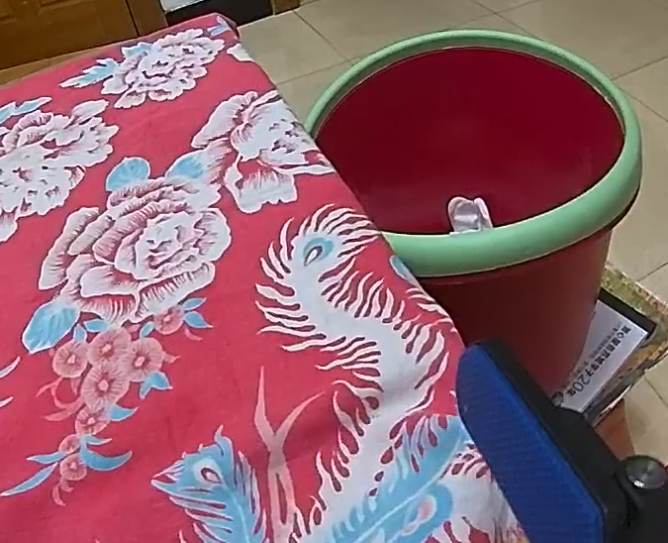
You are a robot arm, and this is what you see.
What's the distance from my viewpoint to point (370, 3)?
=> Around 184.5 centimeters
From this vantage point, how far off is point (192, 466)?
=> Around 22.3 centimeters
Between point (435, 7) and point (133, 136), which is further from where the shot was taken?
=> Point (435, 7)
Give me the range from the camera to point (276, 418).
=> Around 23.4 centimeters
